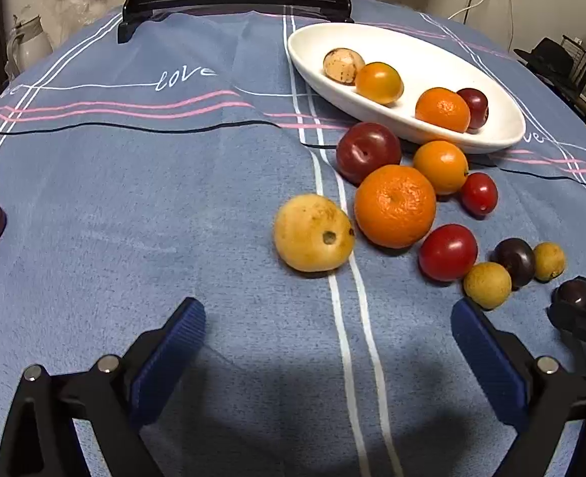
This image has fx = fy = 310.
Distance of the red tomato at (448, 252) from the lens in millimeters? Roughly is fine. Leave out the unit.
142
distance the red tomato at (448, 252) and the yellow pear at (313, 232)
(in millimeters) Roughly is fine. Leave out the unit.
70
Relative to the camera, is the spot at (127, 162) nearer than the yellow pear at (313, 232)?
no
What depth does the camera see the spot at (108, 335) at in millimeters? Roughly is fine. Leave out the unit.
122
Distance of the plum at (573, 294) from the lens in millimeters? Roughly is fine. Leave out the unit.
134
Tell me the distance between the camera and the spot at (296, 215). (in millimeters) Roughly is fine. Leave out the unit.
136
